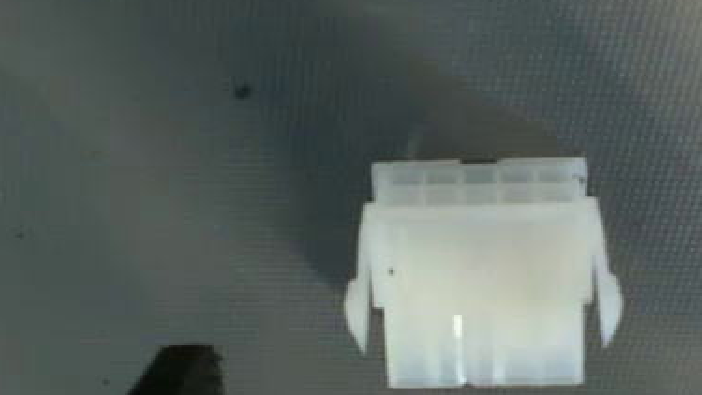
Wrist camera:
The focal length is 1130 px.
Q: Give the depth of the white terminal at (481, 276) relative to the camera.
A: 11.6 cm
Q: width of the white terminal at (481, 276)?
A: 2.7 cm
